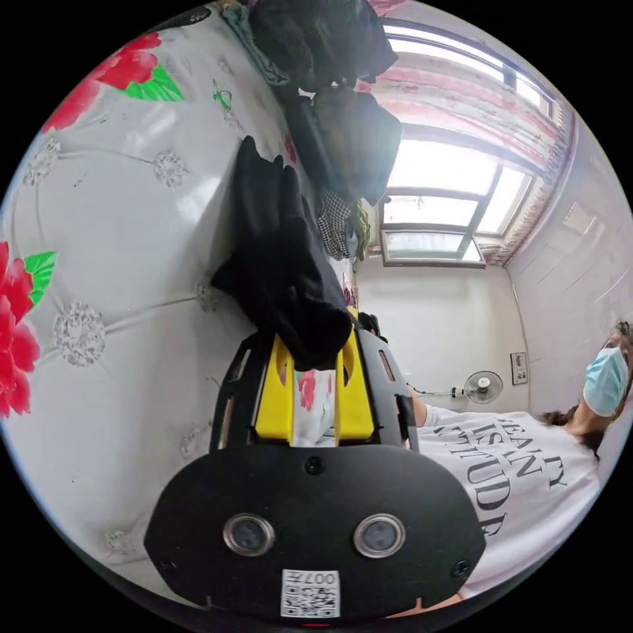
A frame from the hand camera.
Prompt: How far away does the spot at pixel (444, 372) sit from the point where this was shot? A rough figure will do.
Response: Approx. 2.0 m

Prompt: How far away does the spot at pixel (418, 291) sit from the point where this was shot? A rough figure will do.
Response: Approx. 2.4 m

Prompt: How far away does the spot at pixel (439, 370) sit from the point where this was shot? A rough figure will do.
Response: Approx. 2.0 m

Prompt: How far away does the spot at pixel (479, 274) sit from the point where this was shot? A rough figure will do.
Response: Approx. 2.1 m

Prompt: How far away does the spot at pixel (433, 289) sit from the point where this was shot? A rough figure will do.
Response: Approx. 2.3 m

